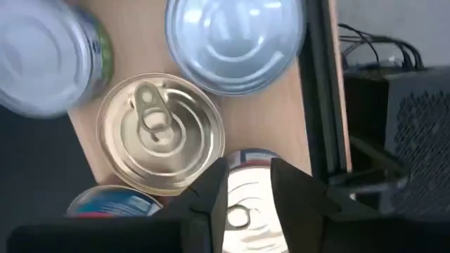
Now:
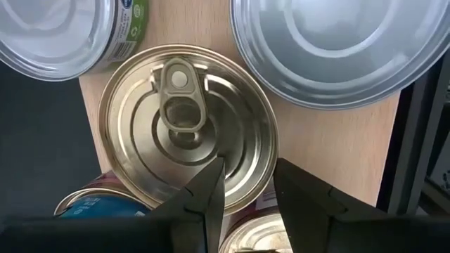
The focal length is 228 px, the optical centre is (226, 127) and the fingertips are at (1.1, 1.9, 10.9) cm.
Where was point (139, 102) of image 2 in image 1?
[124, 118]
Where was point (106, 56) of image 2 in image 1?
[88, 90]
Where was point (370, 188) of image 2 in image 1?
[301, 144]
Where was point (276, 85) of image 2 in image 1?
[211, 87]
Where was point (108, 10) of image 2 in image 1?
[86, 59]
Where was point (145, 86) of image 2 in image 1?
[125, 106]
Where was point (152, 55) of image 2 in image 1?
[126, 84]
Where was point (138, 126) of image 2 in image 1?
[127, 135]
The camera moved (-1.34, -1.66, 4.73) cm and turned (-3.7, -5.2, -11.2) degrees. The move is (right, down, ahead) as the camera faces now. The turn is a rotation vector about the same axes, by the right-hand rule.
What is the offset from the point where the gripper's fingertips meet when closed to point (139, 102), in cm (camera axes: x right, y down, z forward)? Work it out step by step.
Same point in image 1: (124, 118)
Lens distortion: small, but there's too little parallax to triangulate reliably
Estimated depth ~ 11.5 cm
Right of the camera = (x - centre x) * depth / focal length = (139 - 226) * 11.5 / 228 = -4.4 cm
Down from the camera = (y - centre y) * depth / focal length = (102 - 127) * 11.5 / 228 = -1.3 cm
From the fingertips = (right, down, depth) - fingertips = (-4.4, -1.3, 11.5) - (1.1, 1.9, 10.9) = (-5.5, -3.2, 0.6) cm
Is that point where the fingertips would close? no
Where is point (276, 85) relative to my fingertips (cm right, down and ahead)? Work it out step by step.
Same point in image 1: (211, 87)
Lens distortion: small
Without the rotation = (211, 87) rotated by (3.7, 5.2, 11.2) degrees = (241, 72)
Parallax in x = 241 - 276 = -35 px
Pixels from centre = 241 - 226 = 15 px
Depth = (focal length * move right - pixels from centre * move ahead) / parallax = (228 * (-1.34) - 15 * 4.73) / (-35) = (-305.52 - 70.95) / (-35) = -376.47 / (-35) = 10.8 cm
Right of the camera = (x - centre x) * depth / focal length = (276 - 226) * 10.8 / 228 = 2.4 cm
Down from the camera = (y - centre y) * depth / focal length = (85 - 127) * 10.8 / 228 = -2.0 cm
From the fingertips = (right, down, depth) - fingertips = (2.4, -2.0, 10.8) - (1.1, 1.9, 10.9) = (1.3, -3.9, -0.1) cm
Is that point where the fingertips would close? no
